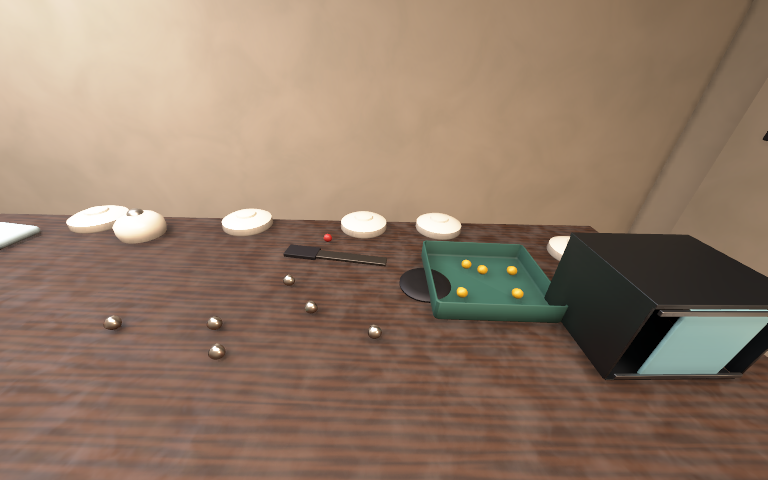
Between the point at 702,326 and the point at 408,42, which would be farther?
the point at 408,42

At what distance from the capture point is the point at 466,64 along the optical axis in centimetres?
160.2

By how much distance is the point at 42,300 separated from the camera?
0.556 metres

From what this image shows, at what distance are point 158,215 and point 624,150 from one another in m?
2.465

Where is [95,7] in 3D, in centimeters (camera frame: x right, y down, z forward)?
(-139.6, -112.5, 141.8)

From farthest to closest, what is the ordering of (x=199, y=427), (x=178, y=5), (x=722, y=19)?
(x=722, y=19), (x=178, y=5), (x=199, y=427)

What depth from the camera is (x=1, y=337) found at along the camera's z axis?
1.580 feet

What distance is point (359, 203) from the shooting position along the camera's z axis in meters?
2.001

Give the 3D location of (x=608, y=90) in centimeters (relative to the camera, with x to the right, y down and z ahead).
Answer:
(130.0, -86.6, 169.7)

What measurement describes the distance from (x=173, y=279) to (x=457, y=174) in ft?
5.505

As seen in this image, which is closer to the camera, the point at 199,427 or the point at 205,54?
the point at 199,427

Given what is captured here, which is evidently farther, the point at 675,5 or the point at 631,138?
the point at 631,138

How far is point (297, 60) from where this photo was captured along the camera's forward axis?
61.49 inches

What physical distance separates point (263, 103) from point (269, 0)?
47.4 cm

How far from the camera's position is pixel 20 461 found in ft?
1.113

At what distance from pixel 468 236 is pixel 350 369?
52.6 centimetres

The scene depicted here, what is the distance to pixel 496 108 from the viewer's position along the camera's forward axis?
172.4 centimetres

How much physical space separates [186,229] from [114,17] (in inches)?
57.72

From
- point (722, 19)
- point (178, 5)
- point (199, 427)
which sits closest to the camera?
point (199, 427)

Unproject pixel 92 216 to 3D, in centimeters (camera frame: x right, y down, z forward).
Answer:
(-77.4, -6.2, 77.8)

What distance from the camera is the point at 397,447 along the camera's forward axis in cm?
36.9

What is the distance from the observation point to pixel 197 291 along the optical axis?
1.954ft

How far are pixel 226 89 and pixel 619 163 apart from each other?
246.1 cm
